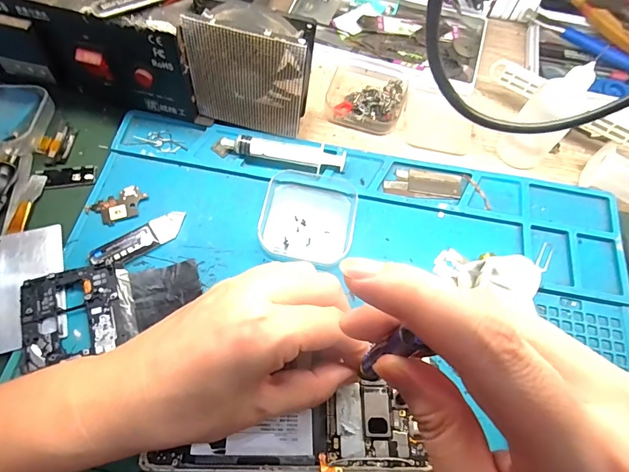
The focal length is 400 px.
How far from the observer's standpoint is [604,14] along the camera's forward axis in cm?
37.4

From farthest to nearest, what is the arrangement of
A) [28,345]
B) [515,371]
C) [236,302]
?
[28,345] > [236,302] > [515,371]

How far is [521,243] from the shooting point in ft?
0.940

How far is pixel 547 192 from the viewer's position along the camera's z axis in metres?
0.307

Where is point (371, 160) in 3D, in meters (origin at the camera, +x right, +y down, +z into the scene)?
(0.043, -0.058, 0.308)

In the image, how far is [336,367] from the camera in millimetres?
208

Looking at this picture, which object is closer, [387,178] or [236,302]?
[236,302]

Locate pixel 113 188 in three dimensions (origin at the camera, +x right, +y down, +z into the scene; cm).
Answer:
(-14.6, -3.5, 28.0)

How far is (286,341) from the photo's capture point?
0.172 meters

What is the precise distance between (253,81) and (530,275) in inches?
8.91

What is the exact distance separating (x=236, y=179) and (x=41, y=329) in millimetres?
160

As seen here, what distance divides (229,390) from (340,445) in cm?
8.4

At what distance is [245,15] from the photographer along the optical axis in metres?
0.245

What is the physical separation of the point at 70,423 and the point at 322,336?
4.53 inches

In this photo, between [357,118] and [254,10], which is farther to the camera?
[357,118]

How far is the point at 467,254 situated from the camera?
0.922 feet

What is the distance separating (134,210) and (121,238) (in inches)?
0.94

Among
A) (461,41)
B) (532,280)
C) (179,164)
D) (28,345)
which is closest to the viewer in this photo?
(28,345)

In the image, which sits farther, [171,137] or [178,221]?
[171,137]

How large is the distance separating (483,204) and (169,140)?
24.1 centimetres

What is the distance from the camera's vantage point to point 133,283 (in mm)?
249

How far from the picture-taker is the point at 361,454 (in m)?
0.215

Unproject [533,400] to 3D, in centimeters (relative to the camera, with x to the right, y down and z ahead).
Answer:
(5.4, 4.1, 10.0)
